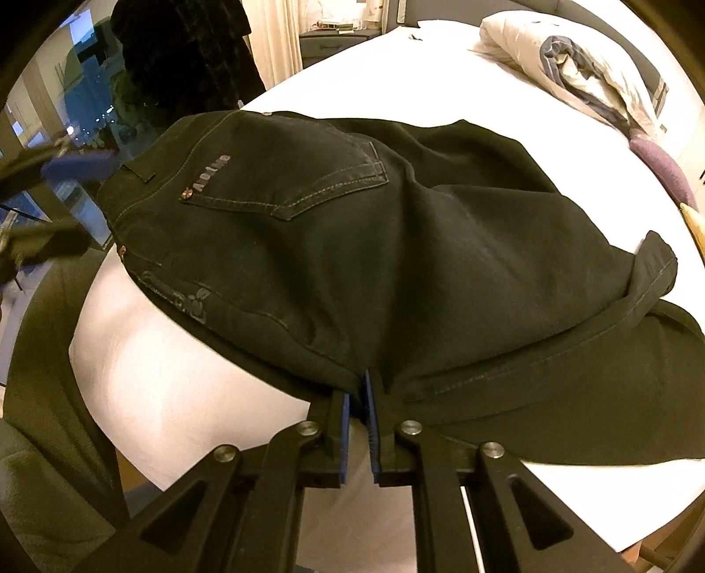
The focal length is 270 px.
Quick one: depth of the spot at (278,532)? Answer in mm. Return JSON.
Answer:
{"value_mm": 40}
